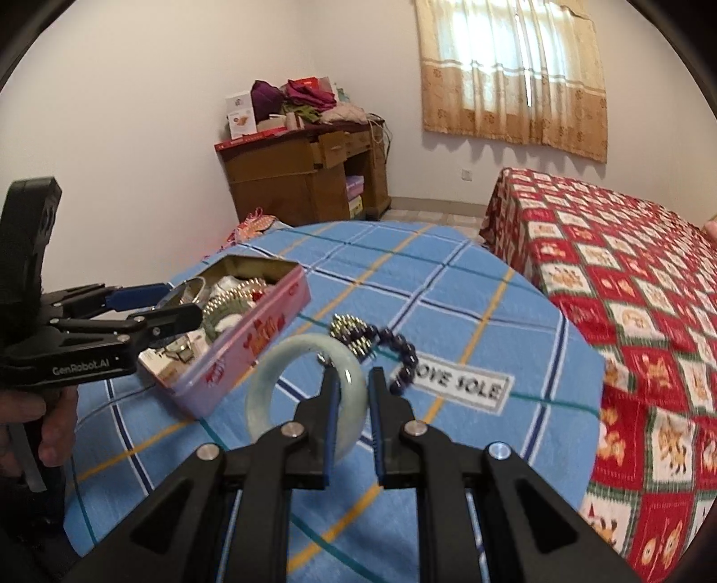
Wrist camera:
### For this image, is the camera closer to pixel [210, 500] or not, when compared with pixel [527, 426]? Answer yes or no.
yes

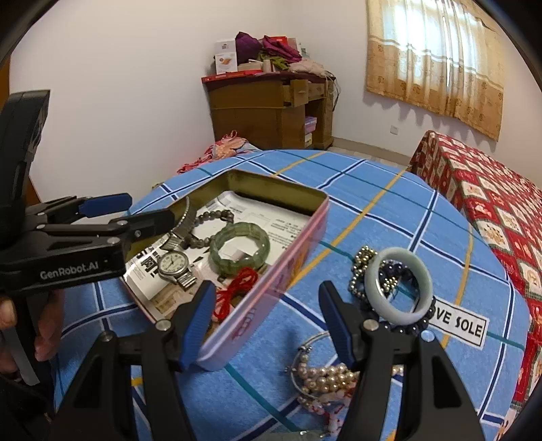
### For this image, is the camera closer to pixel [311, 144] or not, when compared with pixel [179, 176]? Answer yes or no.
no

